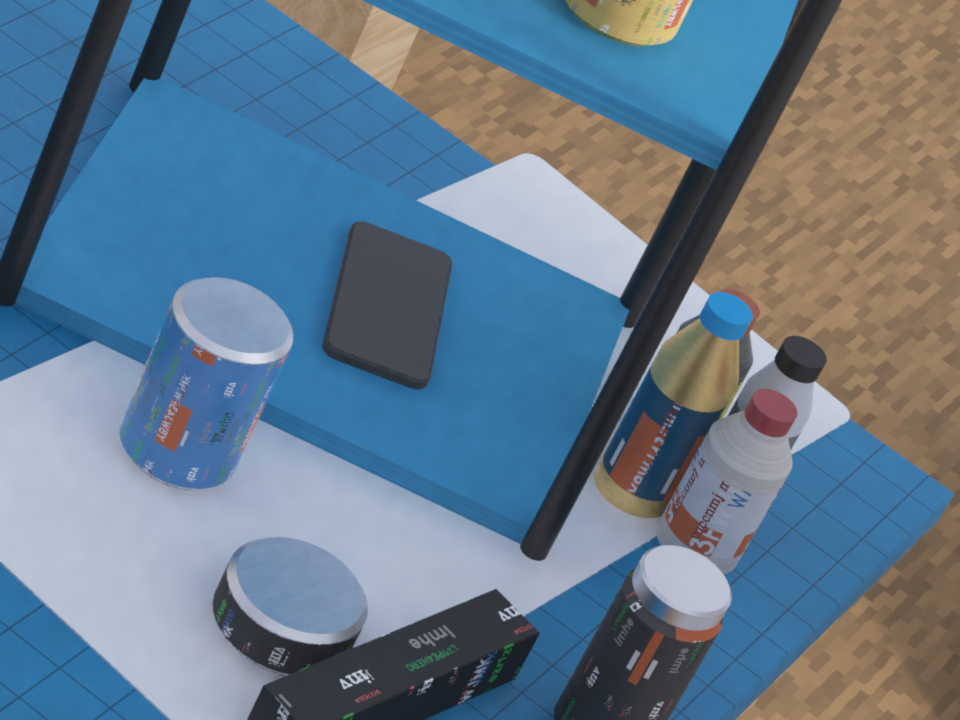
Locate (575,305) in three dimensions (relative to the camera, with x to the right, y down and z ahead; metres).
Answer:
(0.064, -0.036, 2.396)

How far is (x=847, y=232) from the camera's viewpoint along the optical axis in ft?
13.28

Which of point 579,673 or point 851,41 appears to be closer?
point 579,673

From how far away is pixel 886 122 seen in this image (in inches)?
168.04

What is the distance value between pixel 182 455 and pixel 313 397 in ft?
0.45

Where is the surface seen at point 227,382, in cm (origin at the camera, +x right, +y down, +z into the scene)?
(-14.5, 1.3, 207.0)

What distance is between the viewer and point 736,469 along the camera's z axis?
7.222ft

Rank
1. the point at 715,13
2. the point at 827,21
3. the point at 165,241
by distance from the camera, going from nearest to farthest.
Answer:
the point at 827,21 < the point at 715,13 < the point at 165,241

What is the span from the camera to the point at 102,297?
7.256 ft

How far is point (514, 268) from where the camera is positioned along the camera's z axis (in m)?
2.40

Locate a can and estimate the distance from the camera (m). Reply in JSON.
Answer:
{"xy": [205, 383], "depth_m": 2.071}

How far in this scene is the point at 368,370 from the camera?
7.389ft

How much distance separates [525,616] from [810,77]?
7.255 ft

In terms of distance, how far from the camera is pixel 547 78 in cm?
202.7

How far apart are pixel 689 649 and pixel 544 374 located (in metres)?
0.35

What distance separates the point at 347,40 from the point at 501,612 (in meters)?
1.52

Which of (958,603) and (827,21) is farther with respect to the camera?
(958,603)

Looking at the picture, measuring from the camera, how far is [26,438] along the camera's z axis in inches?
82.97
